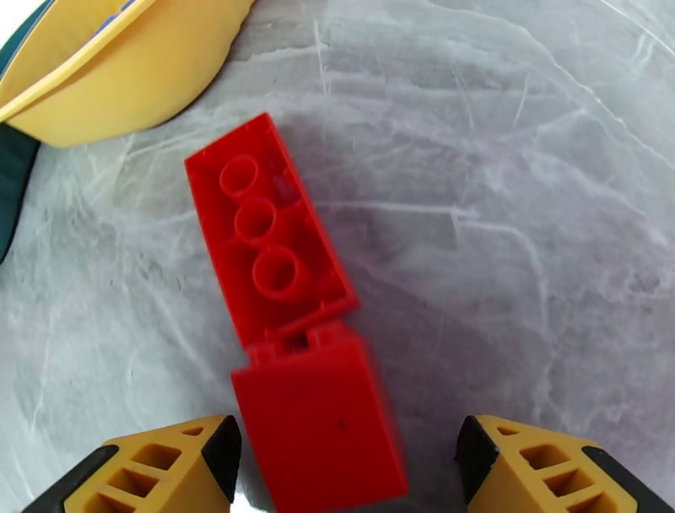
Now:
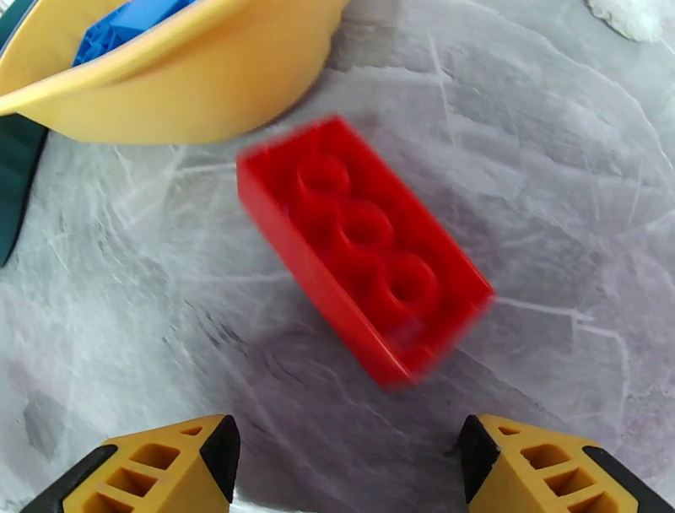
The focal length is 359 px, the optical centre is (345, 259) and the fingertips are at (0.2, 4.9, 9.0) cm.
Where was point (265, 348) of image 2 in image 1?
[178, 272]
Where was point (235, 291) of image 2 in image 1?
[160, 232]
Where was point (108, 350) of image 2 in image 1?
[74, 303]
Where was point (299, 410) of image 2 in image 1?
[203, 323]
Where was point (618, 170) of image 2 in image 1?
[496, 84]
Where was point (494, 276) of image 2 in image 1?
[360, 185]
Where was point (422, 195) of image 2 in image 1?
[297, 133]
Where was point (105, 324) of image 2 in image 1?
[73, 282]
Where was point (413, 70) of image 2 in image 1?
[297, 47]
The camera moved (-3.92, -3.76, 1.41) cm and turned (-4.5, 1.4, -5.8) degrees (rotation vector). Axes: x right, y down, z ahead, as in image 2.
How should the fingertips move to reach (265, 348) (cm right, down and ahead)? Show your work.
Match in image 1: (178, 272)
Lens distortion: small
With the camera's turn undone = (178, 272) rotated by (4.5, -1.4, 5.8) degrees = (168, 226)
Disparity in y = 226 - 348 = -122 px
Pixels from centre = 226 - 259 = -33 px
Depth = (focal length × move down - pixels from centre × move ahead) / disparity = (359 × (-3.76) - (-33) × 1.41) / (-122) = (-1349.84 - (-46.53)) / (-122) = -1303.31 / (-122) = 10.7 cm
Right of the camera ≈ -2.5 cm
Down from the camera ≈ 2.8 cm
Offset = (right, down, depth) - fingertips = (-2.5, 2.8, 10.7) - (0.2, 4.9, 9.0) = (-2.7, -2.1, 1.7) cm
Between the fingers? no
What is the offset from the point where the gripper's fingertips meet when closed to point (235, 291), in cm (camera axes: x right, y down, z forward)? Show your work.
Match in image 1: (160, 232)
Lens distortion: small
With the camera's turn undone = (160, 232) rotated by (4.5, -1.4, 5.8) degrees = (152, 183)
Disparity in y = 183 - 291 = -108 px
Pixels from centre = 183 - 259 = -76 px
Depth = (focal length × move down - pixels from centre × move ahead) / disparity = (359 × (-3.76) - (-76) × 1.41) / (-108) = (-1349.84 - (-107.16)) / (-108) = -1242.68 / (-108) = 11.5 cm
Right of the camera ≈ -3.7 cm
Down from the camera ≈ 1.1 cm
Offset = (right, down, depth) - fingertips = (-3.7, 1.1, 11.5) - (0.2, 4.9, 9.0) = (-3.9, -3.8, 2.5) cm
Between the fingers? no
